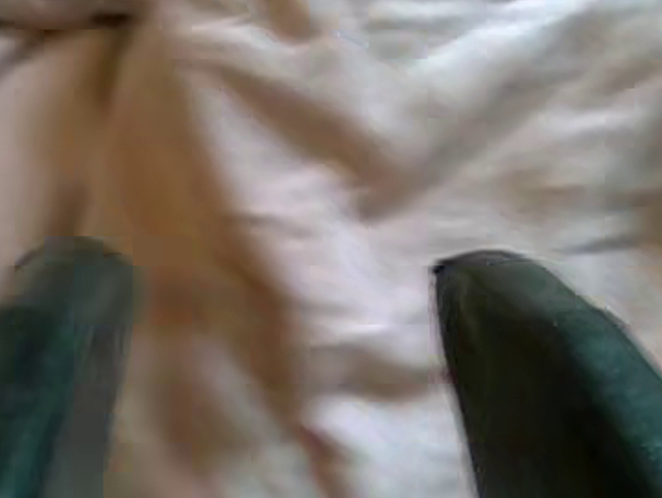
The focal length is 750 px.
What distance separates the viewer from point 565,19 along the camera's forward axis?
20.1cm

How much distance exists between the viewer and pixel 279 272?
165 millimetres

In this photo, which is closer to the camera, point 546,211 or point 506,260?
point 506,260

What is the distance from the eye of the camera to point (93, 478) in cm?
7.5

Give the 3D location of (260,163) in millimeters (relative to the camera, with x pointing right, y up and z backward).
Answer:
(-16, 19, -163)

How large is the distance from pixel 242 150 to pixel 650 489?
4.62 inches

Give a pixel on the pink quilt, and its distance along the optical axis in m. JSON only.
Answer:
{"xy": [360, 72], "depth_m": 0.173}

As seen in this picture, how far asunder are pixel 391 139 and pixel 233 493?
90 mm

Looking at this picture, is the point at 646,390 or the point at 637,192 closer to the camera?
the point at 646,390

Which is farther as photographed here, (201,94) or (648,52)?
(648,52)

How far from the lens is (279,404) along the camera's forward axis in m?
0.17

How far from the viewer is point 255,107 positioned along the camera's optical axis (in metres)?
0.16

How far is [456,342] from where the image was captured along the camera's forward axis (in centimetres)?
10.0

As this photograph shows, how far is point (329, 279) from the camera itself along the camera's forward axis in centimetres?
17.0

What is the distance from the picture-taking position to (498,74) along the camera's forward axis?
192 mm

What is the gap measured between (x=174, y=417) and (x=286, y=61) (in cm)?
8.3

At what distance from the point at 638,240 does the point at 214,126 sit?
12.2 cm

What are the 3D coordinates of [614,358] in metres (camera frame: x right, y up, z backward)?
(0.026, -0.010, -0.071)
